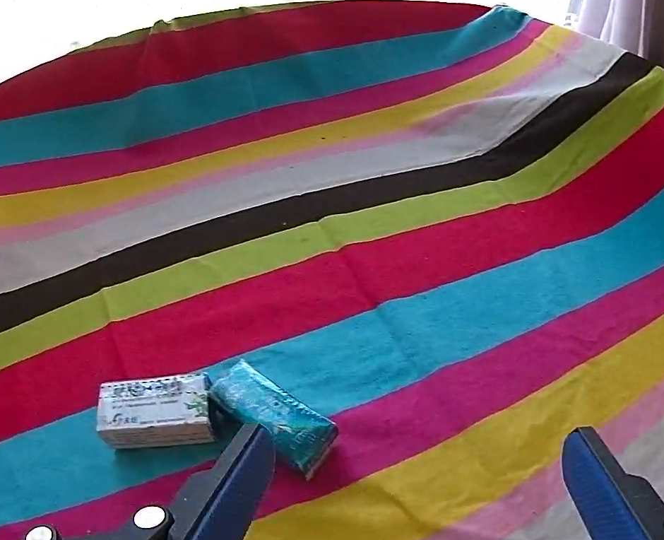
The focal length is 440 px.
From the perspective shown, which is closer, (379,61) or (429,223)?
(429,223)

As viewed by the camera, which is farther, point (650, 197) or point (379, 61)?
point (379, 61)

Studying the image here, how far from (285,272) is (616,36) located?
47.1cm

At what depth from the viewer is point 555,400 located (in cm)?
24.4

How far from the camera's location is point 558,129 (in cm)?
40.9

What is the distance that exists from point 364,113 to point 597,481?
0.496 metres

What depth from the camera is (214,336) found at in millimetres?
291

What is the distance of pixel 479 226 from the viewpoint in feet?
1.208

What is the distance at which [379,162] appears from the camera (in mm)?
445

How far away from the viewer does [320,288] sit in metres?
0.320

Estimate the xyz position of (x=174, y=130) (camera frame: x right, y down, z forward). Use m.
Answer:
(-0.190, -0.165, 0.476)

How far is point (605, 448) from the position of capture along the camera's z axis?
0.083 metres

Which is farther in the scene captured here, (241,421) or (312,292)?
(312,292)

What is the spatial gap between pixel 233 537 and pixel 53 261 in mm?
373

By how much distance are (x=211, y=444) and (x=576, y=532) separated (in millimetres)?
216

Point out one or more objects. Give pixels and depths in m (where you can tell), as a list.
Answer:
- striped cloth (424,219): 0.374 m
- white carton (156,413): 0.222 m
- teal packet (273,424)

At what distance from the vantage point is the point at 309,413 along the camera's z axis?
221mm

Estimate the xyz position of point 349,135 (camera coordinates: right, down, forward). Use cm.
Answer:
(1.6, -15.5, 48.7)
